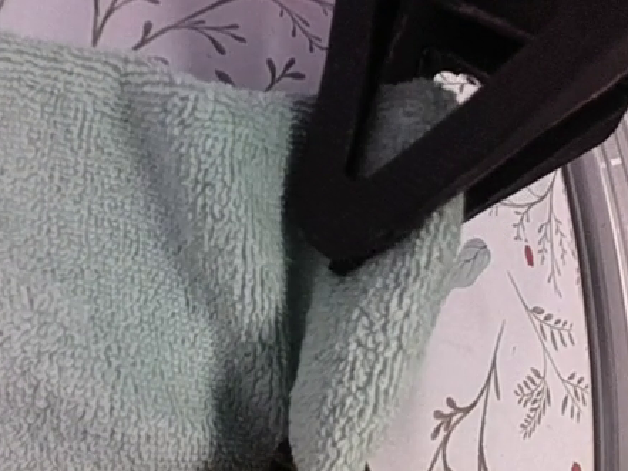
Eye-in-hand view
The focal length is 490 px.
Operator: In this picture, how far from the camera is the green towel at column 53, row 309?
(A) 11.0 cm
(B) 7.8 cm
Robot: B
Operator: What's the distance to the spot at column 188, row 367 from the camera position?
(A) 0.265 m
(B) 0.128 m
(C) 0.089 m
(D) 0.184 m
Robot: C
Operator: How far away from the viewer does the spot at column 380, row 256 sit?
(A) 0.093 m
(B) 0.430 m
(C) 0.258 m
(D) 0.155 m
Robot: A
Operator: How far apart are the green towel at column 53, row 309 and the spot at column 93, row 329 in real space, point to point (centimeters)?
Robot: 0.8 cm
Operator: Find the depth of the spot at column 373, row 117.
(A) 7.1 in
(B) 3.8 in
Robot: B
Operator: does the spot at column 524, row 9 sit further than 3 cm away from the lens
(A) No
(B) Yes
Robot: B
